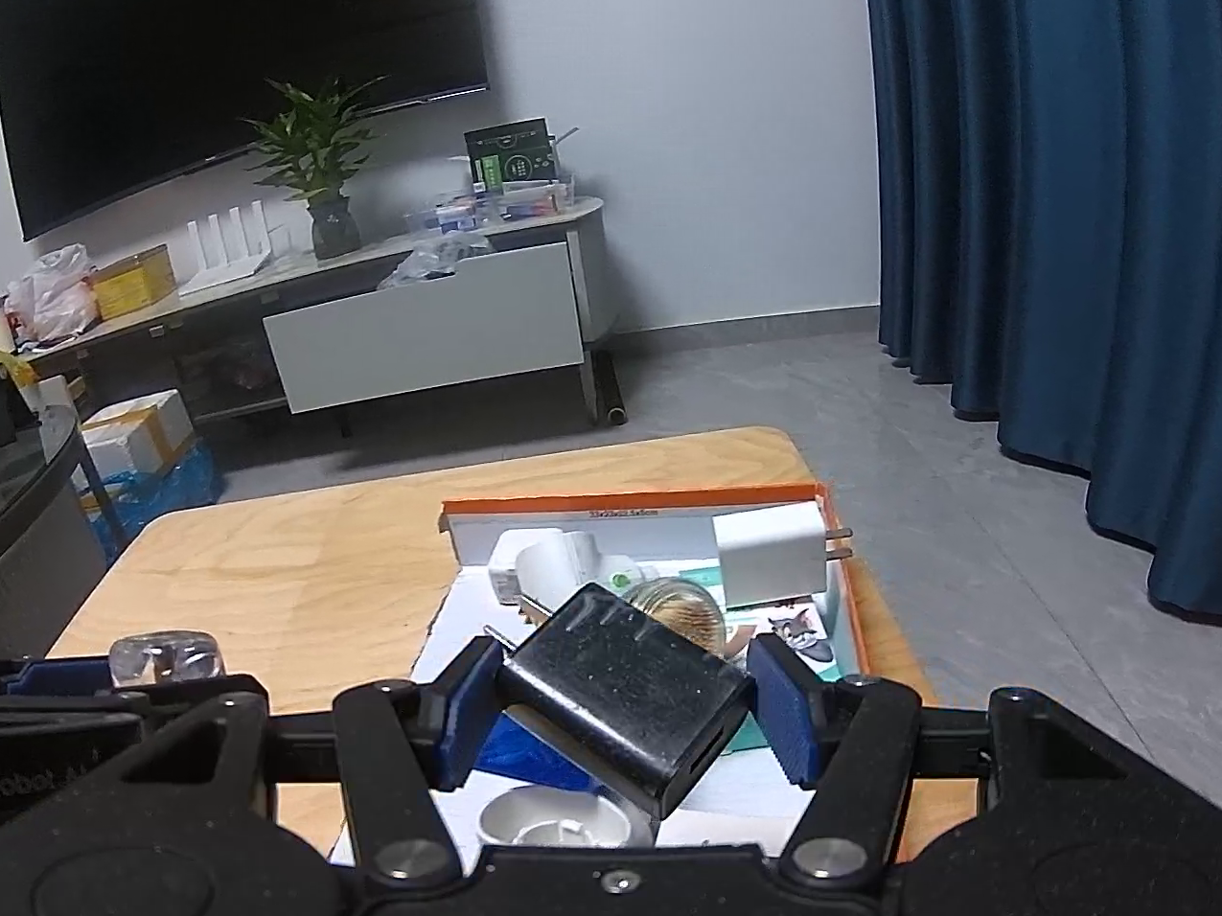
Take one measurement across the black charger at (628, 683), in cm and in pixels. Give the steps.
Physical size ~ 3.2 cm
Edge pixels: (575, 763), (667, 627)
Size in pixels = sqrt((667 - 575)**2 + (763 - 627)**2) = 164 px
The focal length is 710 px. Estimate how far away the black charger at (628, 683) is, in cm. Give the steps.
Distance = focal length * physical size / size in pixels = 710 * 3.2 / 164 = 13.9 cm
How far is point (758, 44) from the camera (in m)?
1.434
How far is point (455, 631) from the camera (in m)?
0.389
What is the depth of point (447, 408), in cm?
170.5
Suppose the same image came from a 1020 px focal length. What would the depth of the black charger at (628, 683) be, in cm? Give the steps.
Distance = focal length * physical size / size in pixels = 1020 * 3.2 / 164 = 19.9 cm
